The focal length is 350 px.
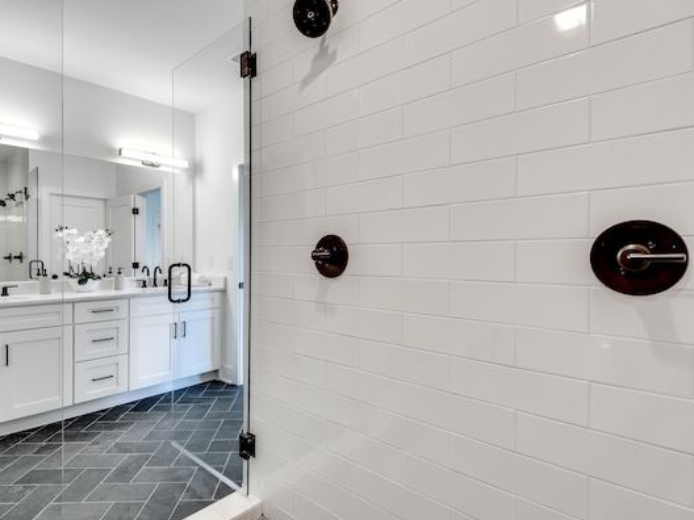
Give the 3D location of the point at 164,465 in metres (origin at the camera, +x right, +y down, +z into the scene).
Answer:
(-1.07, 1.20, 2.00)

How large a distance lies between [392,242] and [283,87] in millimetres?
857

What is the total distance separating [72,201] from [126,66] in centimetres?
121

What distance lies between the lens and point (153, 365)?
294 cm

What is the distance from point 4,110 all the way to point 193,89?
152 centimetres

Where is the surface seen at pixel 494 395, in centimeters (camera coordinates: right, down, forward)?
(38, 35, 95)

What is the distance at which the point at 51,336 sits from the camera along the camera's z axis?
96.5 inches

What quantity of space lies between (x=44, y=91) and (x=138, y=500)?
309 centimetres

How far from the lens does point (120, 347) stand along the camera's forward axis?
278 centimetres

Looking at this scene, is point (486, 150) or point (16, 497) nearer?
point (486, 150)

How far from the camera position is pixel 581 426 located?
836 mm

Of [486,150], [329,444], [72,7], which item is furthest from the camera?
[72,7]

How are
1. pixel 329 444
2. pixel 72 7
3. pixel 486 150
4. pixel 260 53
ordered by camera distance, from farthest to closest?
1. pixel 72 7
2. pixel 260 53
3. pixel 329 444
4. pixel 486 150

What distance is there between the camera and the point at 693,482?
73 centimetres

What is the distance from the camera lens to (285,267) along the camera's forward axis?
4.87ft

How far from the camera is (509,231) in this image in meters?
0.93

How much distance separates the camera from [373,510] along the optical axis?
1.20 m

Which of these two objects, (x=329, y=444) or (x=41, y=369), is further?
(x=41, y=369)

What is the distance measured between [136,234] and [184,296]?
1017 millimetres

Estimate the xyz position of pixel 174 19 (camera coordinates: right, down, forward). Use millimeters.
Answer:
(-1153, -1603, 2254)

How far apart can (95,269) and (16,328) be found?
74cm

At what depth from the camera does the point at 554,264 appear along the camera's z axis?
2.84ft

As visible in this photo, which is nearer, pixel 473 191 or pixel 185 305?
pixel 473 191
